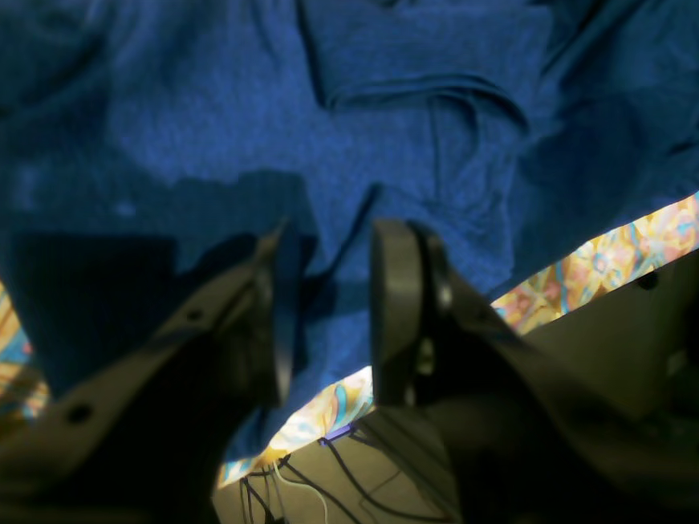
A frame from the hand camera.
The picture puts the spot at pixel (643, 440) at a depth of two inches.
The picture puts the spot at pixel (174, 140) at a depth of six inches.
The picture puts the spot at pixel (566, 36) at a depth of nine inches.
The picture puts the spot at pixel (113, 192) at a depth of six inches.
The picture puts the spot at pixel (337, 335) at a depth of eight inches.
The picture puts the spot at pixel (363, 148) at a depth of eight inches.
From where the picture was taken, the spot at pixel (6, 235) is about six inches away.
